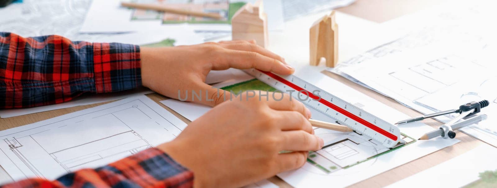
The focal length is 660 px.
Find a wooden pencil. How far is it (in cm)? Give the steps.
Pixel: (330, 126)
Endpoints: (309, 121), (353, 130)
Size in the image = √((353 - 309)² + (130 - 121)²) = 45 px
Actual size ≈ 5.4 cm
Distance from the camera = focal length × actual size / size in the image = 660 × 5.4 / 45 = 79.2 cm
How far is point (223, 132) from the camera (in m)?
0.701
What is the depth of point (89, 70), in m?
0.898
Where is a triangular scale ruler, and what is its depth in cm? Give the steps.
Pixel: (333, 107)
Endpoints: (245, 70), (403, 140)
Size in the image = √((403 - 245)² + (140 - 70)²) = 173 px
Actual size ≈ 21.6 cm
Distance from the camera = focal length × actual size / size in the image = 660 × 21.6 / 173 = 82.4 cm
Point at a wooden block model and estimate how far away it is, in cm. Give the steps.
Pixel: (324, 41)
Endpoints: (326, 15), (326, 66)
Size in the image = 66 - 15 = 51 px
Actual size ≈ 7.6 cm
Distance from the camera = focal length × actual size / size in the image = 660 × 7.6 / 51 = 98.4 cm
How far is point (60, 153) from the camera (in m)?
0.770
